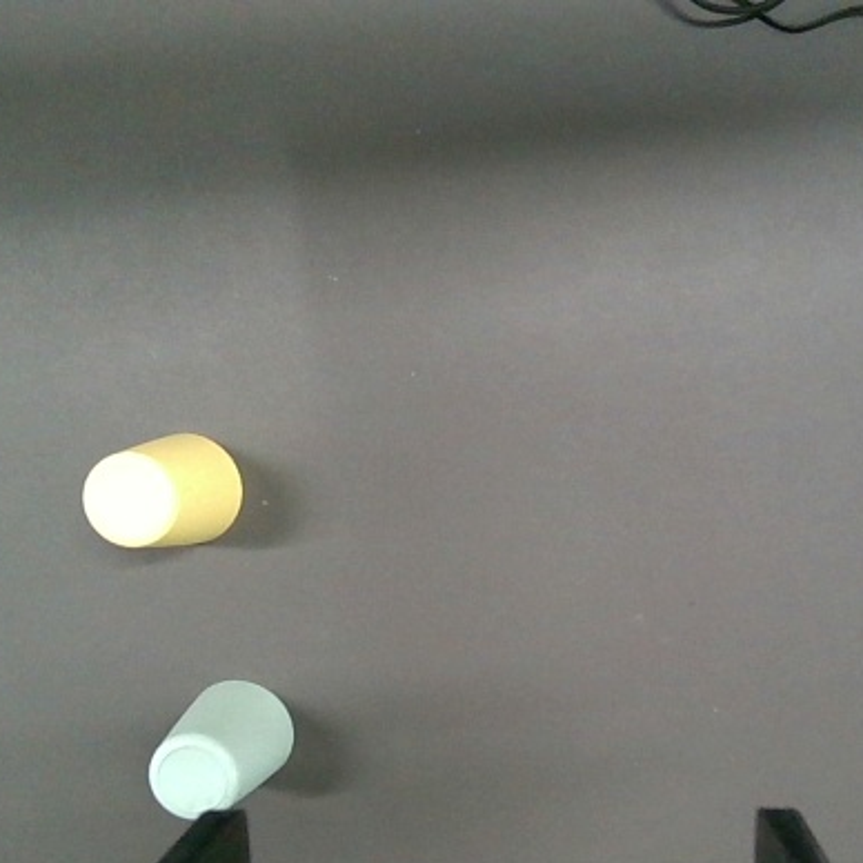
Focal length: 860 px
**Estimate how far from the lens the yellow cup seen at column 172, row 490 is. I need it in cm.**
51 centimeters.

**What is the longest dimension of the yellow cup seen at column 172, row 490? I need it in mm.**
101 millimeters.

